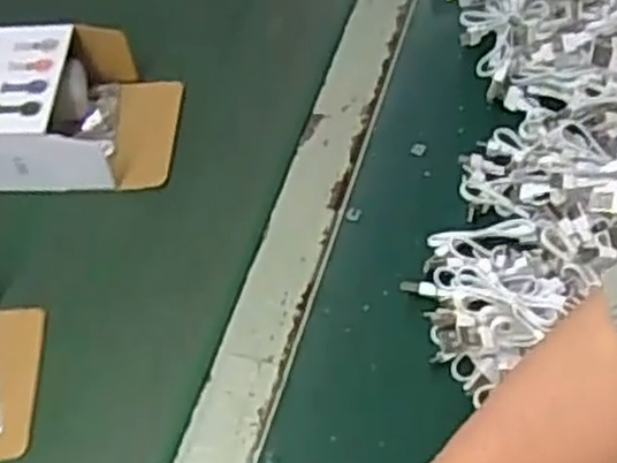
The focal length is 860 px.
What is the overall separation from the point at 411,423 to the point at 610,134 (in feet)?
0.654

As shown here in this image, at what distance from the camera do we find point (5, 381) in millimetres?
496

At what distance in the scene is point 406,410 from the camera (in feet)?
1.487

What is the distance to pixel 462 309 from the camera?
0.451 m

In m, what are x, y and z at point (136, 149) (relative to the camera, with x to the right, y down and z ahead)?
(-0.114, -0.054, 0.584)

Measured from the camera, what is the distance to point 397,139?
0.558 m

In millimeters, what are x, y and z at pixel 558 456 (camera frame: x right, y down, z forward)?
(95, 85, 316)

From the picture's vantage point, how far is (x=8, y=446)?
47.3cm

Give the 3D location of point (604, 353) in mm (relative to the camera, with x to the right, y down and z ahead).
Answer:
(109, 45, 308)

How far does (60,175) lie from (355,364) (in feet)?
0.766

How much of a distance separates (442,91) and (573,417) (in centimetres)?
29.8

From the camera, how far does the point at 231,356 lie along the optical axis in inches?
19.04

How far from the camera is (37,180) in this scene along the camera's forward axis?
56.4 centimetres

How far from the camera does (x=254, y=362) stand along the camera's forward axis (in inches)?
18.96

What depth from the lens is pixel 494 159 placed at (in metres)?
0.530
